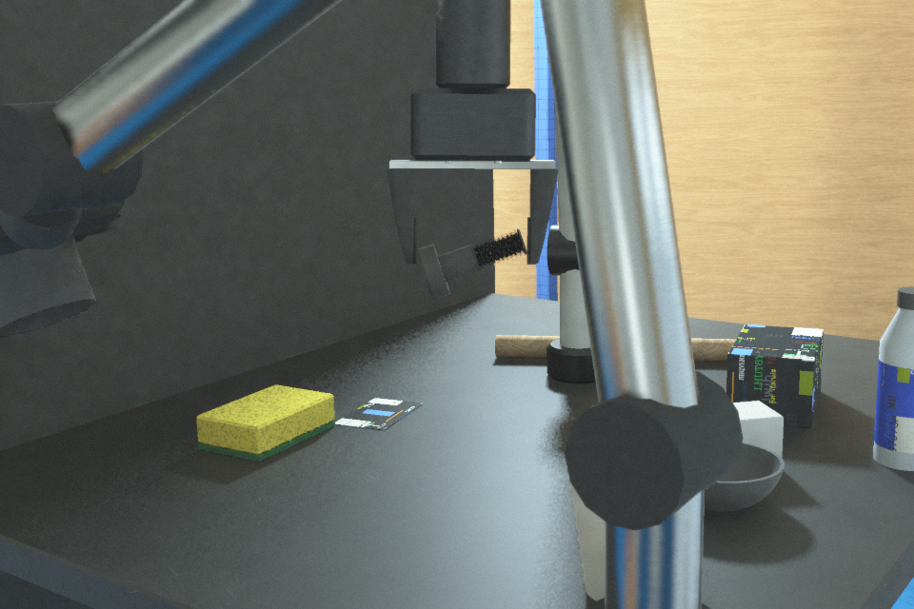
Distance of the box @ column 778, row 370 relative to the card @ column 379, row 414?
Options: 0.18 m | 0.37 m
0.37 m
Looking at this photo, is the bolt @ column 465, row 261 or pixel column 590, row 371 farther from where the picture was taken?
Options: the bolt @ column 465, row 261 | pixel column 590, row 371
pixel column 590, row 371
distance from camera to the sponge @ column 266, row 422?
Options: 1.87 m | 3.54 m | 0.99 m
0.99 m
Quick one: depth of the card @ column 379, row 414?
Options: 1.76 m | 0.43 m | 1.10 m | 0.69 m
1.10 m
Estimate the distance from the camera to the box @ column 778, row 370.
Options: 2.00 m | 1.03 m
1.03 m
